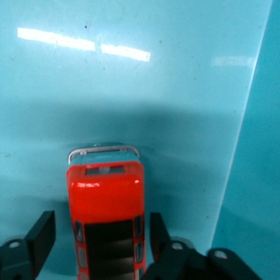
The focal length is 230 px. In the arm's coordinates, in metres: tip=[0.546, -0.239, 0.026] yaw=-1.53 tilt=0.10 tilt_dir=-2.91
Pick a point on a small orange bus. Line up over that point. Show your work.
Small orange bus: at (105, 192)
Going straight down, the gripper lands at: (103, 222)
Gap right in the picture: about 0.004 m
Gap up in the picture: about 0.037 m
Picture right, in the arm's axes = (cos(yaw), sin(yaw)) = (cos(-1.53), sin(-1.53)) = (0.041, -0.999)
Picture up, in the arm's axes = (-sin(yaw), cos(yaw)) = (0.999, 0.041)
Move = gap right * picture right + gap up * picture up = 0.004 * (0.041, -0.999) + 0.037 * (0.999, 0.041) = (0.037, -0.002) m
New position = tip + move = (0.546, -0.239) + (0.037, -0.002) = (0.583, -0.241) m
Length of the move = sqrt(0.037^2 + (-0.002)^2) = 0.037 m
Lined up already (within 0.02 m)? 0.037 >= 0.02, so no
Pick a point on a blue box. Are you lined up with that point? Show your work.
Blue box: at (275, 146)
Going straight down, the gripper lands at: (103, 222)
Gap right in the picture: about 0.111 m
Gap up in the picture: about 0.058 m
Picture right, in the arm's axes = (cos(yaw), sin(yaw)) = (cos(-1.53), sin(-1.53)) = (0.041, -0.999)
Picture up, in the arm's axes = (-sin(yaw), cos(yaw)) = (0.999, 0.041)
Move = gap right * picture right + gap up * picture up = 0.111 * (0.041, -0.999) + 0.058 * (0.999, 0.041) = (0.062, -0.109) m
New position = tip + move = (0.546, -0.239) + (0.062, -0.109) = (0.608, -0.348) m
Length of the move = sqrt(0.062^2 + (-0.109)^2) = 0.125 m
Lined up (within 0.02 m)? 0.125 >= 0.02, so no
